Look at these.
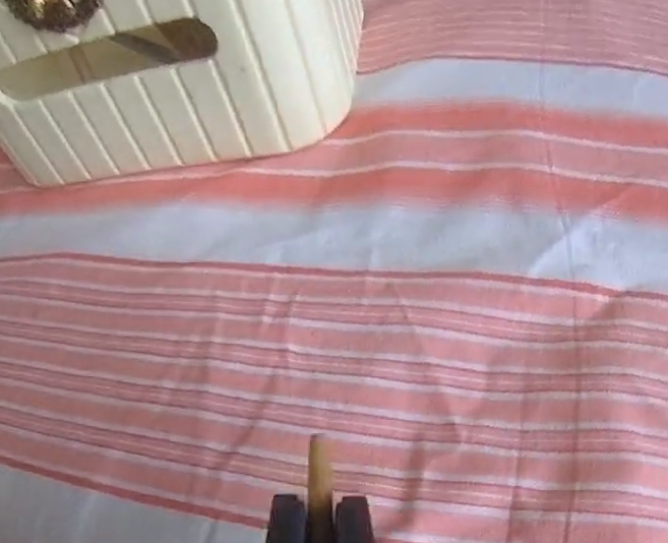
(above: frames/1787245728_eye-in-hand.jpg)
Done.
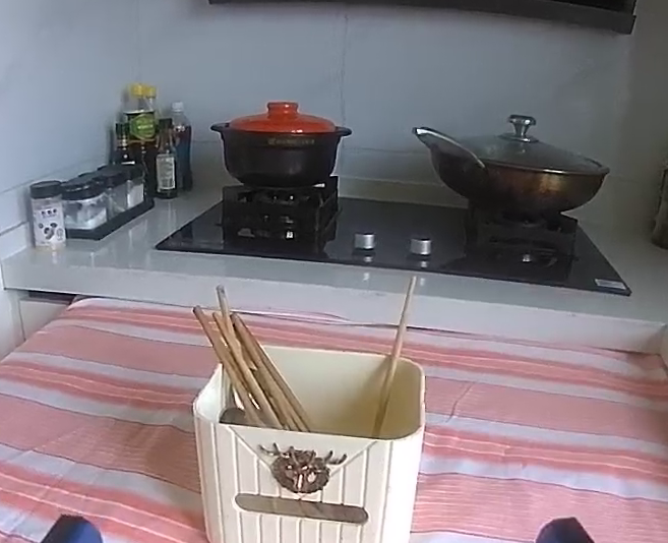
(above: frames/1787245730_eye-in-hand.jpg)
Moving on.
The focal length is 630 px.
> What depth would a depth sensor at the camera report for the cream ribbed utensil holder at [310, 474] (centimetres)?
40.8 cm
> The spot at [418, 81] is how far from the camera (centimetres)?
130.4 cm
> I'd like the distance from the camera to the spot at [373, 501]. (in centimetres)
41.2 cm
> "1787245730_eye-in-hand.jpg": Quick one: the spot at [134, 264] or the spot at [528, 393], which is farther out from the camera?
the spot at [134, 264]
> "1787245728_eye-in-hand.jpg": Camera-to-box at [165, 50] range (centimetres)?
20.2 cm
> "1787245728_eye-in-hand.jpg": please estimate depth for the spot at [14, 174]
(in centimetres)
27.8 cm
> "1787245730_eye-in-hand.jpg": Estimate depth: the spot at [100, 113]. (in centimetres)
121.8 cm
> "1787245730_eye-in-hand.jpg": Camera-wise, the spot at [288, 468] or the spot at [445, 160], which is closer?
the spot at [288, 468]
